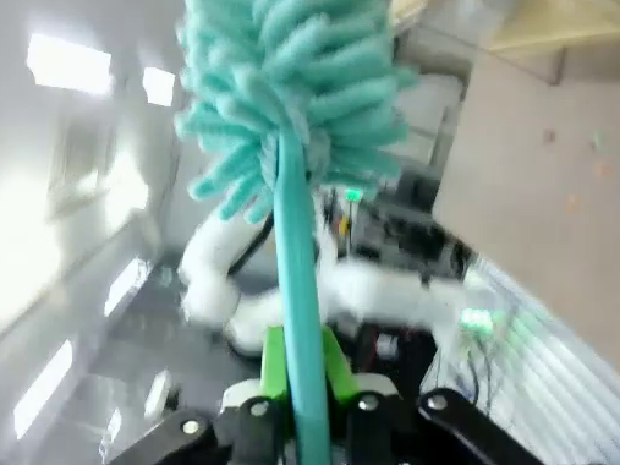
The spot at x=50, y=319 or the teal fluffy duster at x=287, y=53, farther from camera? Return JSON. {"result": "spot at x=50, y=319"}
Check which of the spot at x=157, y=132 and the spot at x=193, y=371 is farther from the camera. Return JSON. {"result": "spot at x=157, y=132"}
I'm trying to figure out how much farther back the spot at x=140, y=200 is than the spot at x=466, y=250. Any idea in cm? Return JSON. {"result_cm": 203}
